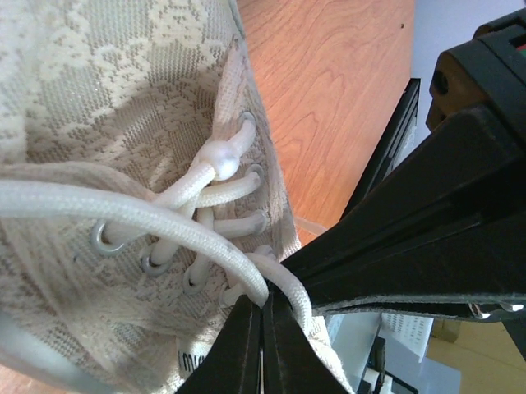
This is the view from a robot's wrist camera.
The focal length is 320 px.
Q: To push the shoe out of the shot without it ever being centred, should the camera turn left or right?
A: right
Q: Suppose you trimmed away the left half of the picture. Would most of the shoe remain?
A: no
